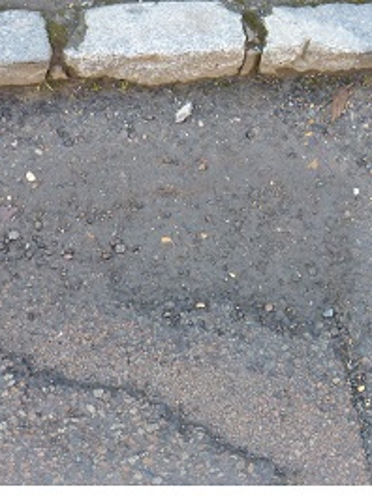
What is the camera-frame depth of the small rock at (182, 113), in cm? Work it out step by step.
Edge pixels: (174, 121), (192, 104)
Physical size parallel to the image plane ≈ 3.9 cm
Apparent size = √((192 − 174)² + (121 − 104)²) = 25 px
Focal length ≈ 1090 px
Distance = focal length × physical size / apparent size = 1090 × 3.9 / 25 = 170.0 cm
